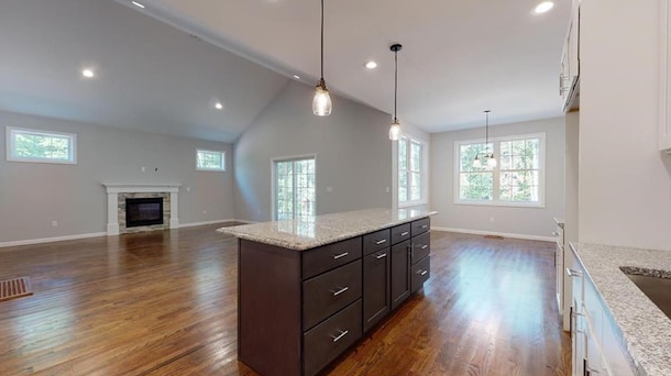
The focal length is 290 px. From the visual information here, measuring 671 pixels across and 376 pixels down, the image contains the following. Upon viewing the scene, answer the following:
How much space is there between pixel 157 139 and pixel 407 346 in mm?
8073

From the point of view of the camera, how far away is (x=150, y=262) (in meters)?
4.45

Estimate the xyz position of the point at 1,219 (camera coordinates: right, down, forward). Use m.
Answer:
(-6.33, 0.60, 5.50)

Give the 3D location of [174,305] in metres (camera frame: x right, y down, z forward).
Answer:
(-1.60, 1.17, 2.87)

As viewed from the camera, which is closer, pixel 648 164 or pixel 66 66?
pixel 648 164

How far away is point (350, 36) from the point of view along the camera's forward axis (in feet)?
9.62

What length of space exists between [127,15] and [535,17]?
5403mm

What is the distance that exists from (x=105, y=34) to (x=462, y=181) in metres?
7.67

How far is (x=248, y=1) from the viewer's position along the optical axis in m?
2.42

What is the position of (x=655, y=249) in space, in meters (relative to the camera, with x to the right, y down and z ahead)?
(1.56, 0.30, 1.38)

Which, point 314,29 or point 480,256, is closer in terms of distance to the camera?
point 314,29

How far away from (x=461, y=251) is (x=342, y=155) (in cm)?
309

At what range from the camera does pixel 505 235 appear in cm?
654

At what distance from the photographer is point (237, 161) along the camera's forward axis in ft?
30.1

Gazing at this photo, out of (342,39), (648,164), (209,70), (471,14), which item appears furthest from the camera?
(209,70)

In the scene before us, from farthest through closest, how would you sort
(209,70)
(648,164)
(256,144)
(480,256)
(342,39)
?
(256,144), (209,70), (480,256), (342,39), (648,164)

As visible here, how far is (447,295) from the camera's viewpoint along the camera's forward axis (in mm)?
3135

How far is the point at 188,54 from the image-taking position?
5.49 meters

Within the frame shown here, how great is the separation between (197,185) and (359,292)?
306 inches

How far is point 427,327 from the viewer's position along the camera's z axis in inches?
96.4

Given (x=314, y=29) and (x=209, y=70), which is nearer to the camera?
(x=314, y=29)

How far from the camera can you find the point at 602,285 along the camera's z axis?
98cm

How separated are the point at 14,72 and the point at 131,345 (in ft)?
18.2
